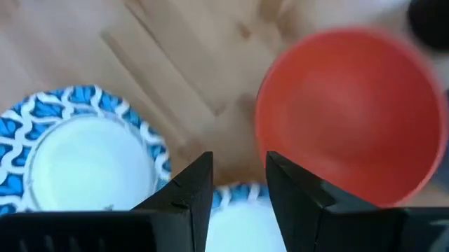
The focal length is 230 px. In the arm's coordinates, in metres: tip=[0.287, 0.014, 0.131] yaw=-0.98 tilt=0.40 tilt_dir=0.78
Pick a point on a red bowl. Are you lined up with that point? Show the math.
Red bowl: pixel (348, 111)
Going straight down, the gripper lands at: (244, 147)
Offset right in the image ~ 0.102 m
Offset up in the image ~ 0.037 m
Image right, in the arm's axes = (cos(yaw), sin(yaw)) = (cos(-0.98), sin(-0.98)) = (0.557, -0.830)
Image up, in the arm's axes = (-sin(yaw), cos(yaw)) = (0.830, 0.557)
Move = offset right * image right + offset up * image up = 0.102 * (0.557, -0.830) + 0.037 * (0.830, 0.557) = (0.088, -0.064) m
New position = tip + move = (0.287, 0.014) + (0.088, -0.064) = (0.375, -0.050) m
Distance to move = sqrt(0.088**2 + (-0.064)**2) = 0.109 m
Lined up (within 0.02 m)? 0.109 >= 0.02, so no
